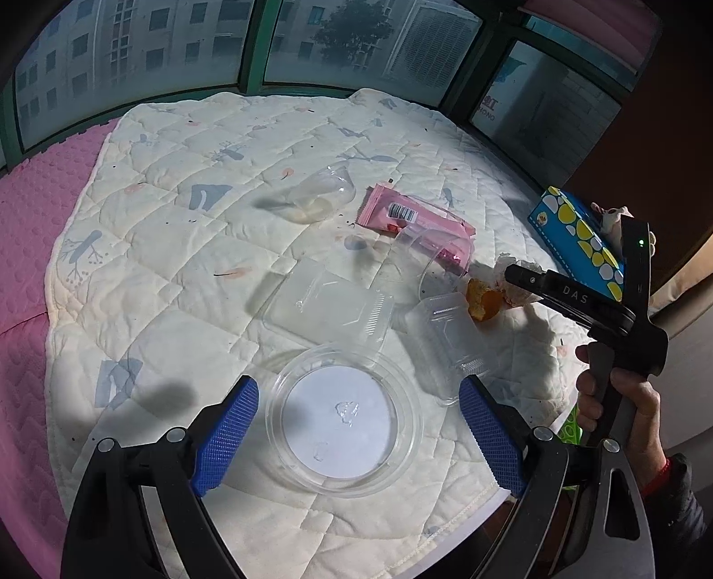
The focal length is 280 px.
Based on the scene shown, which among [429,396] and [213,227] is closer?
[429,396]

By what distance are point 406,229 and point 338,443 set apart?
195 millimetres

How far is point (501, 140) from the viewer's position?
0.85 meters

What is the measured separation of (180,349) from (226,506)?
0.10 metres

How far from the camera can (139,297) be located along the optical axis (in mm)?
159

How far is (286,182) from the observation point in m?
0.28

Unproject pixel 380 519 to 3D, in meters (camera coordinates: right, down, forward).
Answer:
(0.015, 0.138, 0.124)

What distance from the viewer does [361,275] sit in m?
0.23

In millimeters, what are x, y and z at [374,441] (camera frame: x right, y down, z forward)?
(11, 95, 155)

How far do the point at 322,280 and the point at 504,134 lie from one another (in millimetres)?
1061

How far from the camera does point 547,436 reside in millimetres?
64

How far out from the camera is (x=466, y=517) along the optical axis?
13.4 centimetres

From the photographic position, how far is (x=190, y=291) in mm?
178

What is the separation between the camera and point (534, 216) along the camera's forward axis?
0.41 meters

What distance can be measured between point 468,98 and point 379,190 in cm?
69.5

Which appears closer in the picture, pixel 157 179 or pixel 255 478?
pixel 255 478

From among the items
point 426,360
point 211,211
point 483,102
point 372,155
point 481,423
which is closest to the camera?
point 481,423
